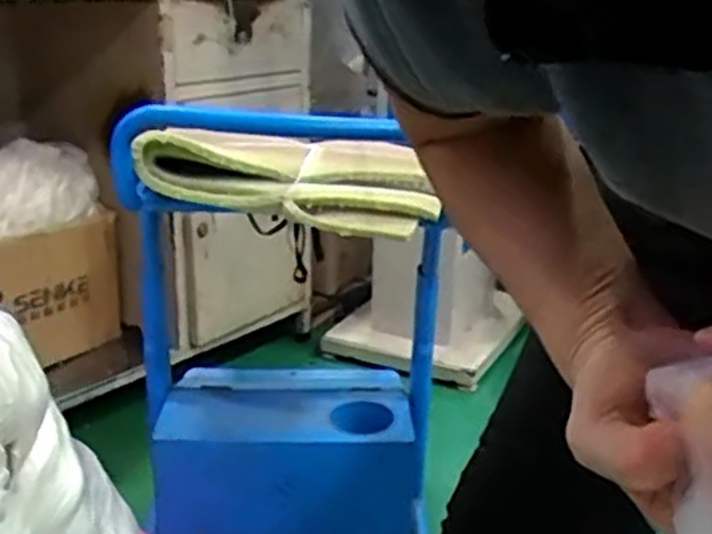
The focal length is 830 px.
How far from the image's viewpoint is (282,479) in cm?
102.2

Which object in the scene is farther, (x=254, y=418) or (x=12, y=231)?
(x=12, y=231)

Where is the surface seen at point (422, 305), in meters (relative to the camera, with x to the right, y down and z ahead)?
(0.086, 0.049, 1.070)

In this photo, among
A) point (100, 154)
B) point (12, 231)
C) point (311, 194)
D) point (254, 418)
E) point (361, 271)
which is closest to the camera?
point (311, 194)

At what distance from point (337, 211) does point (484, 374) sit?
89.1cm

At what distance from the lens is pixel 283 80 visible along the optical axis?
1629 mm

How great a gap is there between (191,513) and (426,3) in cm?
82.8

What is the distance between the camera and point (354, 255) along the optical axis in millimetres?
1934

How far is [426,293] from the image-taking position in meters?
1.057

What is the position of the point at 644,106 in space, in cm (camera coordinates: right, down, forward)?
(9.4, -5.2, 27.2)

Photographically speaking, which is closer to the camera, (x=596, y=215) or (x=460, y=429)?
(x=596, y=215)

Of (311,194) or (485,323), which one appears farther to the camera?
(485,323)

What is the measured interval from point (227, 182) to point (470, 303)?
100.3 centimetres

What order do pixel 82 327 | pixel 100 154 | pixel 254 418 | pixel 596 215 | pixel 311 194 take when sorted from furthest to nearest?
pixel 100 154, pixel 82 327, pixel 254 418, pixel 311 194, pixel 596 215

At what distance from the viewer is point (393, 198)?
90.1 centimetres

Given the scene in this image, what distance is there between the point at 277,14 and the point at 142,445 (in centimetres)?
85.3

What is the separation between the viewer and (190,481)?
98.9 cm

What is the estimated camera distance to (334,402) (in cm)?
107.3

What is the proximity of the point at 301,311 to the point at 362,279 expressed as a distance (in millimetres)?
224

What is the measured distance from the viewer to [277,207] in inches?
35.61

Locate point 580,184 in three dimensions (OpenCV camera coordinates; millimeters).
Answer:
(115, -42, 427)

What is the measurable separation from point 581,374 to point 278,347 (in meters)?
1.404

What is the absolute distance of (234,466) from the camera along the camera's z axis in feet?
3.306
